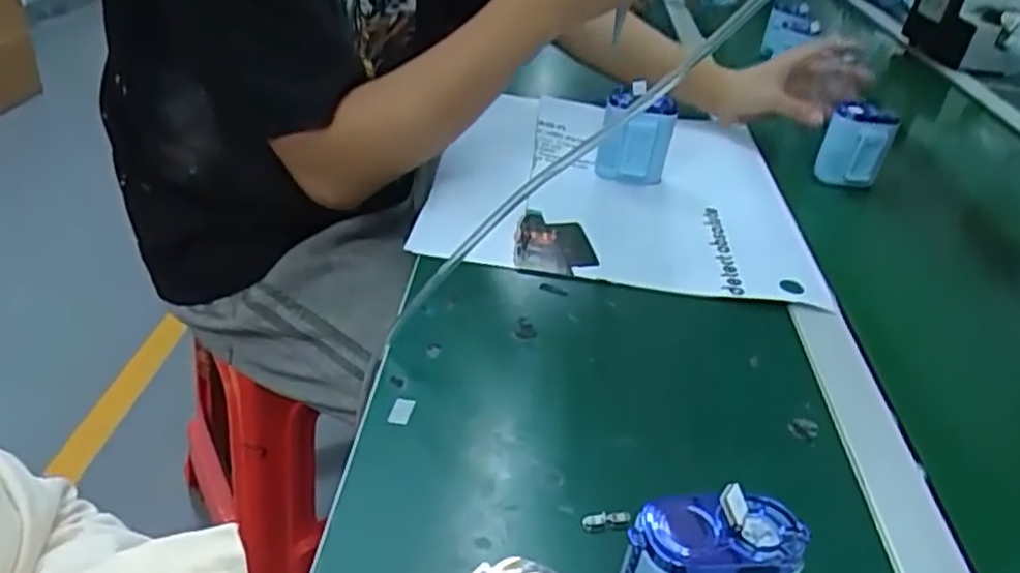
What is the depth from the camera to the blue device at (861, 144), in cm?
80.4
